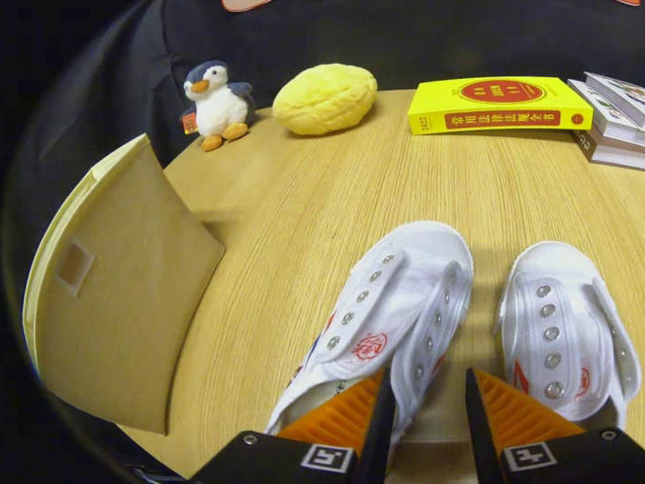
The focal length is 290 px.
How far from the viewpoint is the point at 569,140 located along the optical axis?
0.278 metres

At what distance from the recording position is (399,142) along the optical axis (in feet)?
1.202

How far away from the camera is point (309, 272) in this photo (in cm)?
28.2

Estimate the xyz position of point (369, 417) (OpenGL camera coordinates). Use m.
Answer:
(0.012, -0.081, -0.099)

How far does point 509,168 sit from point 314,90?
0.972ft

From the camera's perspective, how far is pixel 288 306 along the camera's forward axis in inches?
10.42

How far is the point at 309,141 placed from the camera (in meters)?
0.439

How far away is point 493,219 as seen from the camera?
0.807 feet

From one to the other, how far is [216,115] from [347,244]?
1.430 feet

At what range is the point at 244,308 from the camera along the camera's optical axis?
0.920 feet

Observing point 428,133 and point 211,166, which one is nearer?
point 428,133

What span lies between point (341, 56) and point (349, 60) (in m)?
0.024

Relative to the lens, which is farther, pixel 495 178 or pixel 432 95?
pixel 432 95

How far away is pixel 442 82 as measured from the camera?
0.402 m

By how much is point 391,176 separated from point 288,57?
0.559 metres

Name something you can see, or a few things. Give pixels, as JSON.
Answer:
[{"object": "storage box", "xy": [120, 298]}]

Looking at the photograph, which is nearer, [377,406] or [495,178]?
[377,406]

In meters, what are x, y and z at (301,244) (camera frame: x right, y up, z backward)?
(-0.023, -0.002, -0.309)
